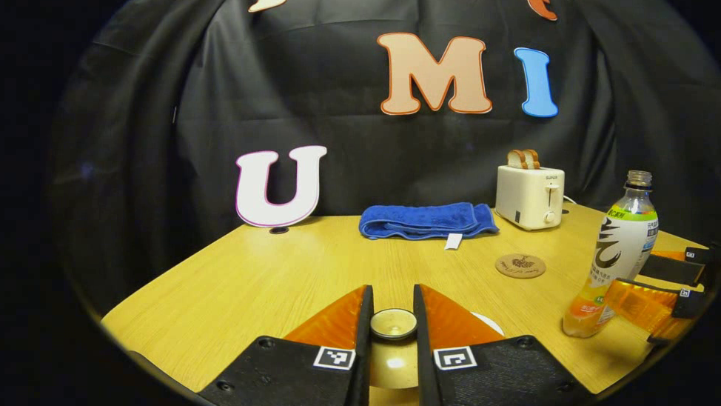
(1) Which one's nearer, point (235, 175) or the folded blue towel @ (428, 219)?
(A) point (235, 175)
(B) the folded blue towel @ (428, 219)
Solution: B
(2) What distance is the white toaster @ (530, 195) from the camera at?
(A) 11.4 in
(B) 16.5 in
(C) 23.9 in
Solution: B
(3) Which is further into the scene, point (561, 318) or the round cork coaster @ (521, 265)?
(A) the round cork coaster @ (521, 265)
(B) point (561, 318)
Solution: A
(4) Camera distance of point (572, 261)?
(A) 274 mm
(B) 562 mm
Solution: A
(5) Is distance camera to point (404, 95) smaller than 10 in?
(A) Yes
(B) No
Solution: B
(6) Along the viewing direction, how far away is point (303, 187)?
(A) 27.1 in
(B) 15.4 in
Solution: A
